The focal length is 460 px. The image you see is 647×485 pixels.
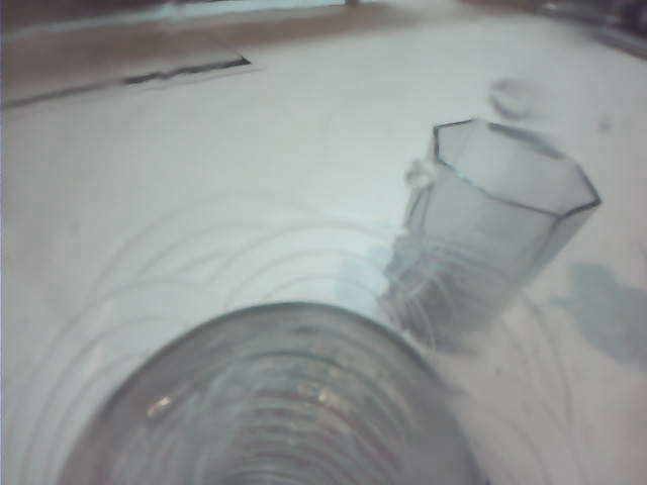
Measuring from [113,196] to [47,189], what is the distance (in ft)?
0.129

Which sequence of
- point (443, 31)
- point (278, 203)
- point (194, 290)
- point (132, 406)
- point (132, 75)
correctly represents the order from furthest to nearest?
point (443, 31)
point (132, 75)
point (278, 203)
point (194, 290)
point (132, 406)

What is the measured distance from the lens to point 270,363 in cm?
22.6

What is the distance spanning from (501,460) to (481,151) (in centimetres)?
15.5

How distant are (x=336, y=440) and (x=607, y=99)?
2.140ft

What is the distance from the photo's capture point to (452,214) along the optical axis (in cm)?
20.4

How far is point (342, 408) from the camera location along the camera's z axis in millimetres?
215

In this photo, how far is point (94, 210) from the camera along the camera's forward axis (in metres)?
0.284

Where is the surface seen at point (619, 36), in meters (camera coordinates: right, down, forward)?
(0.577, -0.416, 0.922)

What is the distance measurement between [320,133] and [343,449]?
0.285 m

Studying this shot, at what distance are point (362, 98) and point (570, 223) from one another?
1.086 feet

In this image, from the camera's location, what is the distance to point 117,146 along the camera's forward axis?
340mm

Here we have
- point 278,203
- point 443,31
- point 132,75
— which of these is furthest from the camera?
point 443,31

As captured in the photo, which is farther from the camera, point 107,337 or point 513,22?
point 513,22

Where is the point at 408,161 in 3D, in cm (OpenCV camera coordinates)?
(6.9, -7.4, 40.9)

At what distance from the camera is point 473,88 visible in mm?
579

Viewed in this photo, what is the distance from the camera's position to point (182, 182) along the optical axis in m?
0.322

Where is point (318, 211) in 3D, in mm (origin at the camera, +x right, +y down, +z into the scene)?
(-9, -23, 328)

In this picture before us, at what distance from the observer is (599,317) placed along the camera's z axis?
0.301 m

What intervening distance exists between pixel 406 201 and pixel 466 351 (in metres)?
0.139

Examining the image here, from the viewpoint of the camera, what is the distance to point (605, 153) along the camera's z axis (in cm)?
50.5

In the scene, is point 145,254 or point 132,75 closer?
point 145,254

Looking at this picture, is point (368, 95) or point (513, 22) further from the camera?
point (513, 22)
